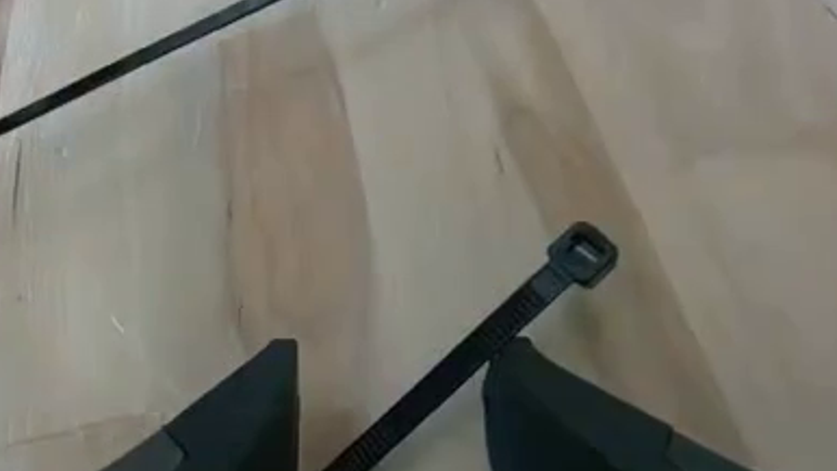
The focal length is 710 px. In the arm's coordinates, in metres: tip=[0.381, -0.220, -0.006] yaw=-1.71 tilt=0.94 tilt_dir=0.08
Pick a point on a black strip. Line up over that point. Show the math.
Black strip: pixel (582, 261)
Going straight down, the gripper lands at: (390, 380)
Gap right in the picture ≈ 0.031 m
Gap up in the picture ≈ 0.013 m
Picture right, in the arm's axes = (cos(yaw), sin(yaw)) = (cos(-1.71), sin(-1.71)) = (-0.139, -0.990)
Picture up, in the arm's axes = (-sin(yaw), cos(yaw)) = (0.990, -0.139)
Move = gap right × picture right + gap up × picture up = 0.031 × (-0.139, -0.990) + 0.013 × (0.990, -0.139) = (0.009, -0.032) m
Target = tip + move = (0.381, -0.220) + (0.009, -0.032) = (0.390, -0.252) m
Length of the move = √(0.009² + (-0.032)²) = 0.033 m
Lined up already (within 0.02 m)? 0.033 ≥ 0.02, so no
